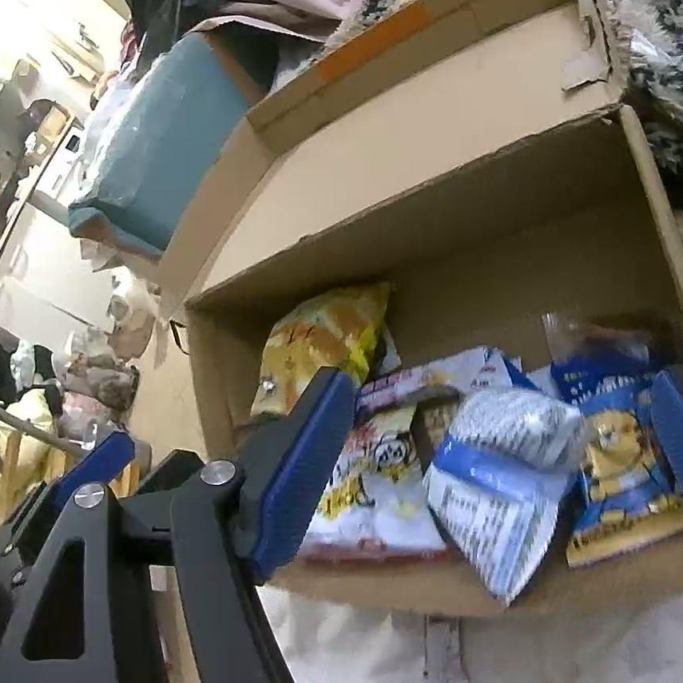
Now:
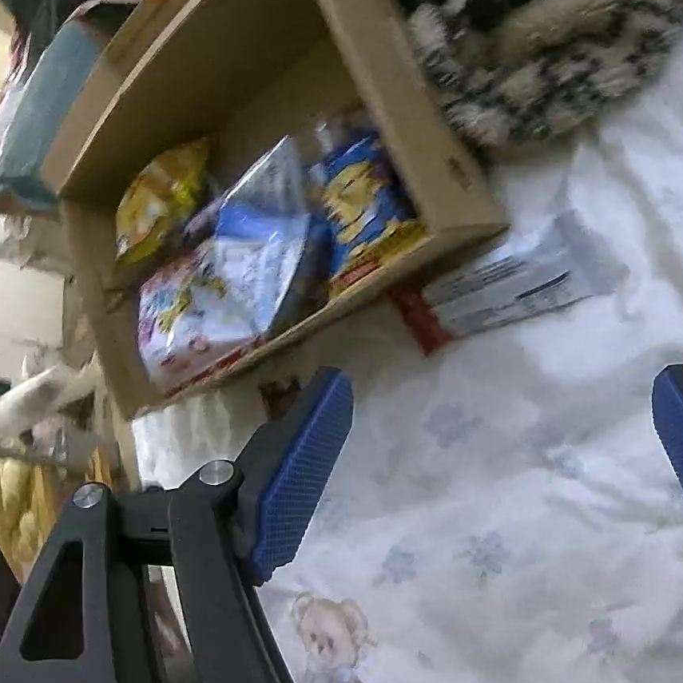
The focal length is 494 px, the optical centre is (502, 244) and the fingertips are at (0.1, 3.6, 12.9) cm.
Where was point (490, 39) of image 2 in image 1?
out of view
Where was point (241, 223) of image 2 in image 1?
[475, 462]
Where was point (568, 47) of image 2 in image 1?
out of view
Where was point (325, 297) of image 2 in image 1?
[565, 553]
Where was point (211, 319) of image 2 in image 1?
[384, 510]
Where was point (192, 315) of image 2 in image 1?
[363, 506]
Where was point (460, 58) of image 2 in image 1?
out of view
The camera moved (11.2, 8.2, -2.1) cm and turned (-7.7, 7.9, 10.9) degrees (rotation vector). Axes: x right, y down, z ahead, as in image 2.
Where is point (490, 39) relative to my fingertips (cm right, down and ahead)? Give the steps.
Same point in image 1: out of view, so can't triangulate
Estimated depth ≈ 23.2 cm
Right of the camera ≈ -0.6 cm
Down from the camera ≈ -10.3 cm
From the fingertips = (right, down, depth) − fingertips = (-0.6, -10.3, 23.2) − (0.1, 3.6, 12.9) = (-0.7, -13.9, 10.3) cm
Between the fingers? no
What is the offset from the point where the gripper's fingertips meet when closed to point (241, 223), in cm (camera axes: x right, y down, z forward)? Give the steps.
Same point in image 1: (475, 462)
Lens distortion: too large to triangulate
Estimated depth ≈ 22.6 cm
Right of the camera ≈ -13.2 cm
Down from the camera ≈ -1.1 cm
From the fingertips = (right, down, depth) − fingertips = (-13.2, -1.1, 22.6) − (0.1, 3.6, 12.9) = (-13.3, -4.7, 9.7) cm
Between the fingers? no
